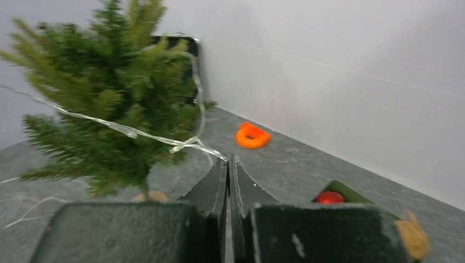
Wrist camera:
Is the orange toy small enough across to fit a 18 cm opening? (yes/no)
Yes.
